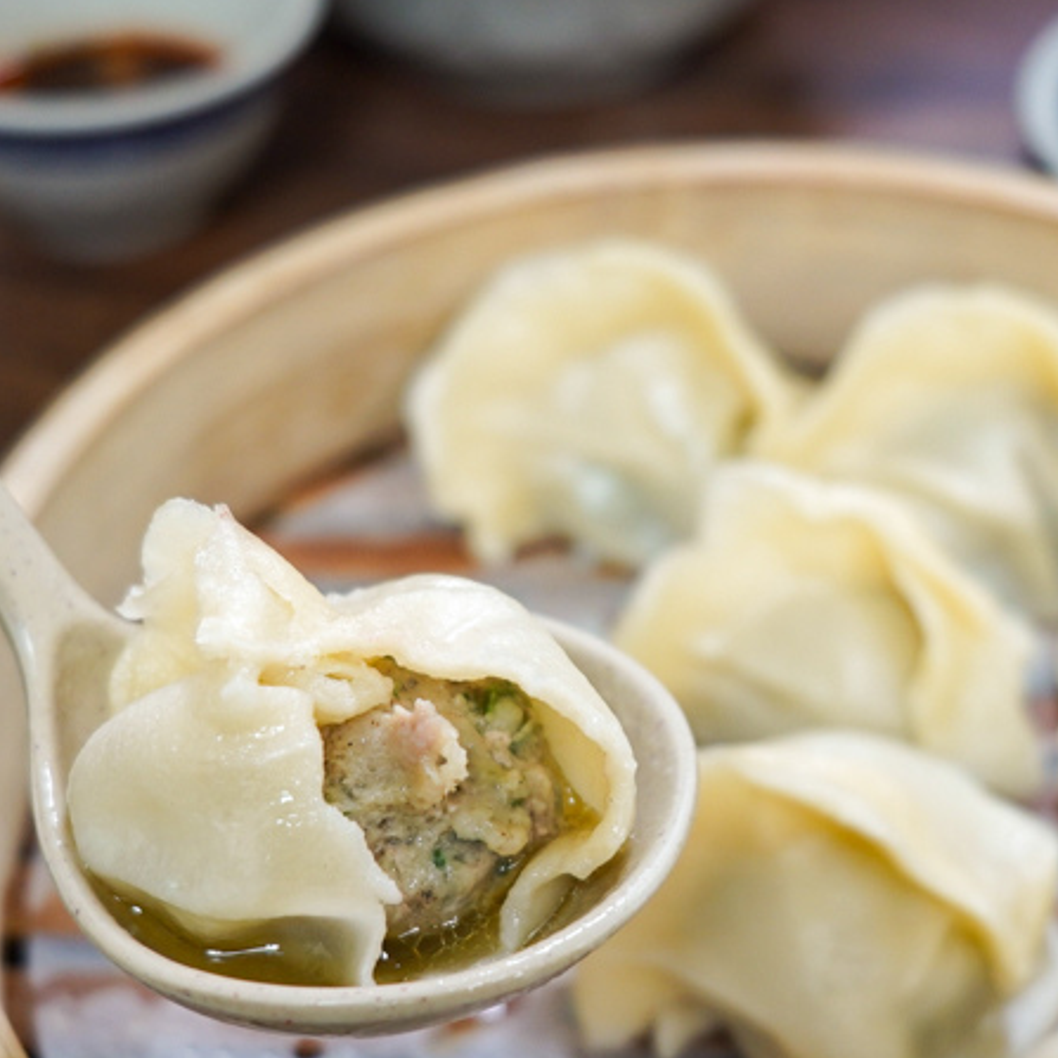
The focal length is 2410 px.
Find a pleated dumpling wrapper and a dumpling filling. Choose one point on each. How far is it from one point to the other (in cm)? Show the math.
Pleated dumpling wrapper: at (342, 760), depth ≈ 22.4 cm
Dumpling filling: at (446, 803), depth ≈ 22.5 cm
Offset across the image ≈ 1.0 cm
Depth offset = 22.5 - 22.4 = 0.1 cm
Distance = sqrt(offset across the image^2 + depth offset^2) = sqrt(1.0^2 + 0.1^2) = 1.0 cm
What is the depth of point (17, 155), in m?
0.366
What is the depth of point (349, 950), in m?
0.222
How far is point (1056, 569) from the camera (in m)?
0.339
